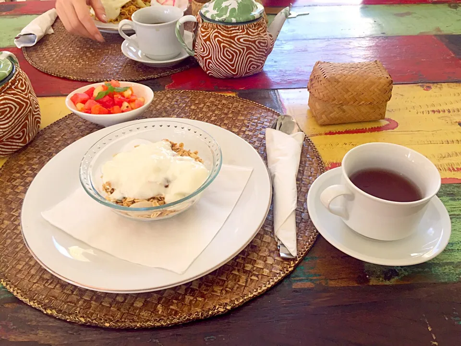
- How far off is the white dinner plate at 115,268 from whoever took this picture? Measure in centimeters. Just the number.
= 47.4
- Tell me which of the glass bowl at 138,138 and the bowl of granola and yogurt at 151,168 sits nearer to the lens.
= bowl of granola and yogurt
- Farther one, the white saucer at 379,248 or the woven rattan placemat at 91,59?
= woven rattan placemat
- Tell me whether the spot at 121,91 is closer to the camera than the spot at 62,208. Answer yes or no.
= no
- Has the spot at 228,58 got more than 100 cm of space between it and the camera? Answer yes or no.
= no
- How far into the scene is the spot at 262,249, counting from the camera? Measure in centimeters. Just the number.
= 50.4
